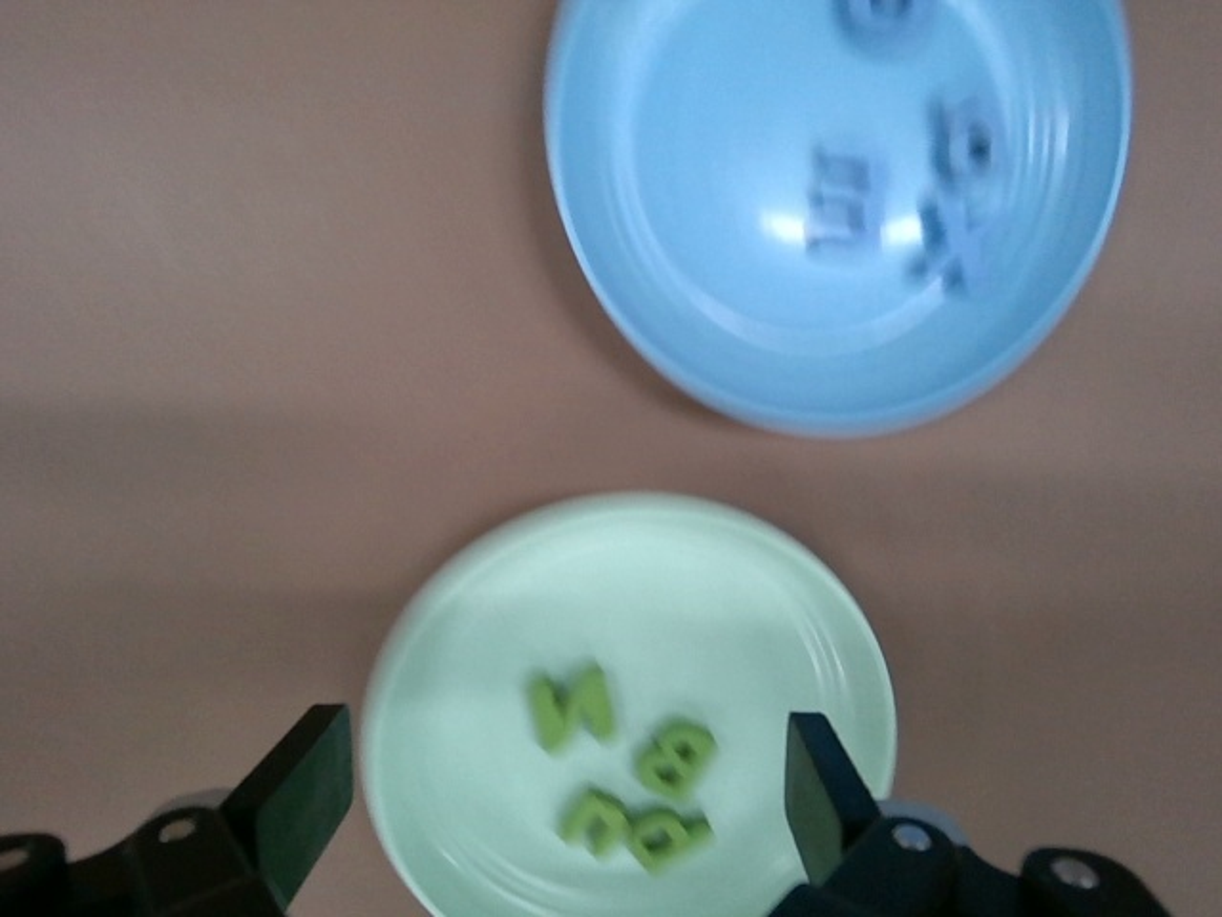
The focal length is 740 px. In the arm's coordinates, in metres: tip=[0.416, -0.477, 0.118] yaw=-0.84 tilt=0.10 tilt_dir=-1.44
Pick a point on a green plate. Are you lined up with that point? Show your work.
Green plate: at (711, 621)
Going straight down, the gripper lands at: (564, 587)
Error right in the image ≈ 0.057 m
Error up in the image ≈ -0.016 m
Image right, in the arm's axes = (cos(yaw), sin(yaw)) = (cos(-0.84), sin(-0.84)) = (0.667, -0.745)
Image up, in the arm's axes = (-sin(yaw), cos(yaw)) = (0.745, 0.667)
Move = error right × image right + error up × image up = 0.057 × (0.667, -0.745) + (-0.016) × (0.745, 0.667) = (0.026, -0.053) m
Goal = tip + move = (0.416, -0.477) + (0.026, -0.053) = (0.442, -0.530) m
Distance to move = √(0.026² + (-0.053)²) = 0.059 m
Lined up (within 0.02 m)? 0.059 ≥ 0.02, so no
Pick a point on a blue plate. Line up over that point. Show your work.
Blue plate: at (837, 209)
Going straight down, the gripper lands at: (564, 587)
Error right in the image ≈ 0.102 m
Error up in the image ≈ 0.137 m
Image right, in the arm's axes = (cos(yaw), sin(yaw)) = (cos(-0.84), sin(-0.84)) = (0.667, -0.745)
Image up, in the arm's axes = (-sin(yaw), cos(yaw)) = (0.745, 0.667)
Move = error right × image right + error up × image up = 0.102 × (0.667, -0.745) + 0.137 × (0.745, 0.667) = (0.170, 0.015) m
Goal = tip + move = (0.416, -0.477) + (0.170, 0.015) = (0.586, -0.462) m
Distance to move = √(0.170² + 0.015²) = 0.171 m
Lined up to begin with (within 0.02 m)? 0.171 ≥ 0.02, so no
